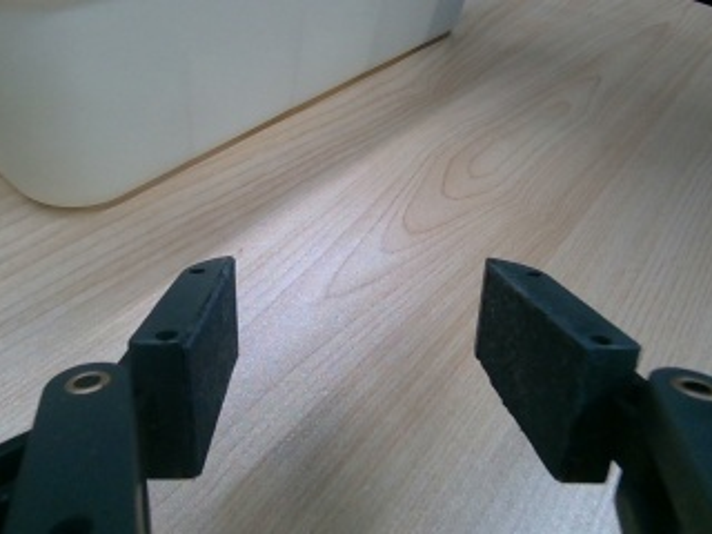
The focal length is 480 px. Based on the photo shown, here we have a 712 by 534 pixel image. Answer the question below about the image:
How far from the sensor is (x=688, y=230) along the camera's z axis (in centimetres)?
22.0

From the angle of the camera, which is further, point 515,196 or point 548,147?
point 548,147

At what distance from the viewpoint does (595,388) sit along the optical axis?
0.071 metres

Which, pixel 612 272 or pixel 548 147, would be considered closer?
pixel 612 272

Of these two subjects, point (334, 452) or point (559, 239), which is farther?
point (559, 239)

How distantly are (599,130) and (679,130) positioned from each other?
5.1 centimetres

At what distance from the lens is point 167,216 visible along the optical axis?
0.169 metres

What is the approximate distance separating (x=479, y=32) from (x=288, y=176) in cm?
20.8

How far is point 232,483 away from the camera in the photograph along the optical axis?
0.116 m

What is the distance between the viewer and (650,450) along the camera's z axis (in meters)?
0.064

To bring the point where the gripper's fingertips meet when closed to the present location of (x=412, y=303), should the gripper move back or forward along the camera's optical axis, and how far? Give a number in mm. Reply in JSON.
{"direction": "forward", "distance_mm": 50}

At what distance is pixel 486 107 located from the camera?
0.261 metres

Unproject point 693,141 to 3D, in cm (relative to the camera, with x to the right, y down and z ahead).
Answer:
(18.0, -6.7, 27.5)

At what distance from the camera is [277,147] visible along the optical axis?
0.679 ft

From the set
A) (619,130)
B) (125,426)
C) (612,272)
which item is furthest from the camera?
(619,130)

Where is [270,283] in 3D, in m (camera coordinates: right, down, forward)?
(-0.029, 0.006, 0.158)

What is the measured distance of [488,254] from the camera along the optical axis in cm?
18.7

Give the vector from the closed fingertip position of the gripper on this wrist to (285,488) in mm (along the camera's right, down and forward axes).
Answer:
(-16, 47, 4)

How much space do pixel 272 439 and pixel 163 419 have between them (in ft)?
0.198

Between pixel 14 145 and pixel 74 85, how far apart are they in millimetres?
32

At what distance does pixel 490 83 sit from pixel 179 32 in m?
0.191

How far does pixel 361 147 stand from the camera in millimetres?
218

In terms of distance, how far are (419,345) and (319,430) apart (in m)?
0.043

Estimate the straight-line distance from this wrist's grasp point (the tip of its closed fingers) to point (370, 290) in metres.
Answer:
0.051

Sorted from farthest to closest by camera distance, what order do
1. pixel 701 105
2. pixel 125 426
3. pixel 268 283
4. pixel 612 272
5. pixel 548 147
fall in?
pixel 701 105, pixel 548 147, pixel 612 272, pixel 268 283, pixel 125 426

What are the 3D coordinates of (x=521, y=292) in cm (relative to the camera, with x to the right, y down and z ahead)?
(2.9, 0.5, 8.8)

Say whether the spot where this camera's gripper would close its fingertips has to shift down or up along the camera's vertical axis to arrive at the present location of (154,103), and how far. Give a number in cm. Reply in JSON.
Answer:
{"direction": "up", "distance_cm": 6.1}
